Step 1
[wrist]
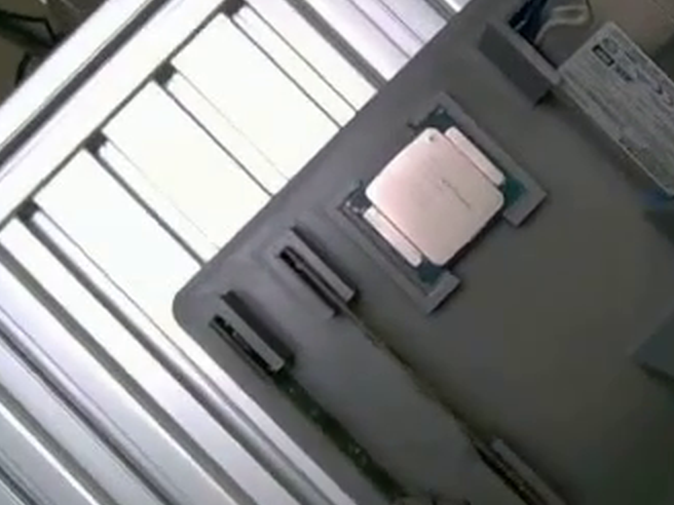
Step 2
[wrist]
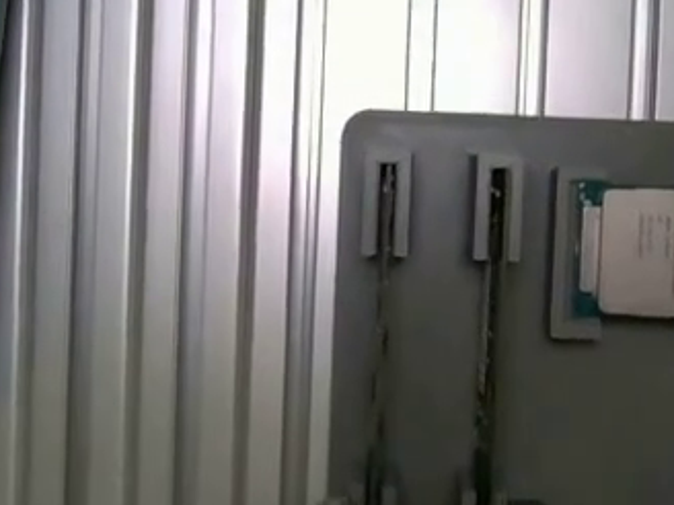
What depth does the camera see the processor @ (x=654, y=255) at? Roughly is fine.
26 cm.
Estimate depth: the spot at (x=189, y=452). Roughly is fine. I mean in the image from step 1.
33 cm.
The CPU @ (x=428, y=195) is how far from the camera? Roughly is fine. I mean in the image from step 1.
31 cm.
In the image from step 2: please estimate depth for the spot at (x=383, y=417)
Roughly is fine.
29 cm.
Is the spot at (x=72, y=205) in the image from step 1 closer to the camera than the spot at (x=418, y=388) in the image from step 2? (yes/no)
No.
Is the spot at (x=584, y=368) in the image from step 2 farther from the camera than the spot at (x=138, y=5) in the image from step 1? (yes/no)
No.
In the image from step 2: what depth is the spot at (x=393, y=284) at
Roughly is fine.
28 cm.
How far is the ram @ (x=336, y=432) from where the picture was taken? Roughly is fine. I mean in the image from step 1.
32 cm.
